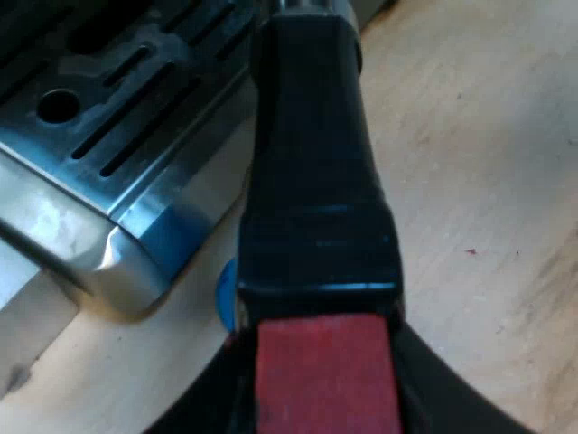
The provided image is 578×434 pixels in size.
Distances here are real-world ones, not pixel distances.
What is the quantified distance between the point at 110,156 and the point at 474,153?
0.650 feet

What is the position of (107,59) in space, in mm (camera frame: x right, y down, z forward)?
(-89, -81, 259)

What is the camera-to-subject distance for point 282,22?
11.9cm

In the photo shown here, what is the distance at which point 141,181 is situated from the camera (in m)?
0.230

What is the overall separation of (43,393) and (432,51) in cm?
29.0

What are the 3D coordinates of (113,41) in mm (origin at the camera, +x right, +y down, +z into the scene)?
(-88, -91, 265)

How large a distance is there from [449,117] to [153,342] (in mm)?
209

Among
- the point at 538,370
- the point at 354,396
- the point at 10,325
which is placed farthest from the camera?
the point at 538,370

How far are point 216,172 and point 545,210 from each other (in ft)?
0.586

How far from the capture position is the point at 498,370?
25.8 centimetres

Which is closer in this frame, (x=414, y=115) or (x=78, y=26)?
(x=78, y=26)

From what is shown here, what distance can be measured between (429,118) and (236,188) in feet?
0.421

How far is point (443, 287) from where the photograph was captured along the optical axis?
276 millimetres

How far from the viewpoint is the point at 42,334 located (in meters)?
0.243

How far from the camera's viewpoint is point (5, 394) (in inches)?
9.54

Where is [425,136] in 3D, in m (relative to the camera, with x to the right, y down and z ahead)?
(0.075, -0.055, 0.319)

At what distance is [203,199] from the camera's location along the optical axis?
25.1 cm

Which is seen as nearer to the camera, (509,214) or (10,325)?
(10,325)

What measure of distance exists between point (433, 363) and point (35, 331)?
0.199 metres

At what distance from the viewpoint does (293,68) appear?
11.1 cm

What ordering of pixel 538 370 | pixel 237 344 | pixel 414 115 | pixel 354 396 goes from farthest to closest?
1. pixel 414 115
2. pixel 538 370
3. pixel 237 344
4. pixel 354 396

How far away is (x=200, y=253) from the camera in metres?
0.276

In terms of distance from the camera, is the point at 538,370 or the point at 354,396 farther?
the point at 538,370
